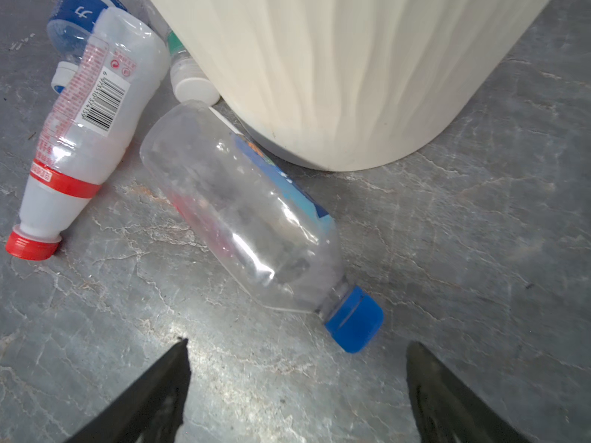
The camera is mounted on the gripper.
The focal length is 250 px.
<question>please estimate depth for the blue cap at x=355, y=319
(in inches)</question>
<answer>roughly 5 inches</answer>
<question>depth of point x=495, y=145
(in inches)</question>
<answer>roughly 7 inches</answer>
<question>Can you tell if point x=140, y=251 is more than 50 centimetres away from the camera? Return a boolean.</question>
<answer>false</answer>
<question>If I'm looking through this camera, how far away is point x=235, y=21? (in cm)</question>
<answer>roughly 8 centimetres</answer>
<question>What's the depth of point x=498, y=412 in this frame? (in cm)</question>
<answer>roughly 15 centimetres</answer>
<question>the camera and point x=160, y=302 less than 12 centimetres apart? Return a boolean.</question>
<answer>false</answer>
